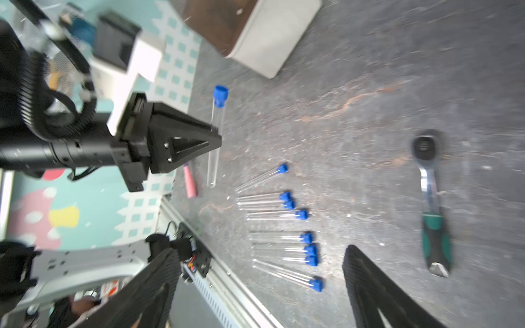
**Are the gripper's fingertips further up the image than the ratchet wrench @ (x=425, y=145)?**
no

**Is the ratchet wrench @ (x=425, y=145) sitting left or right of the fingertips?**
right

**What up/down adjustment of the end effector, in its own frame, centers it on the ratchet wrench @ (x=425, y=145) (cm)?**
0.1 cm up

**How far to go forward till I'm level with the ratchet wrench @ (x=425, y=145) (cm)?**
around 14.9 cm

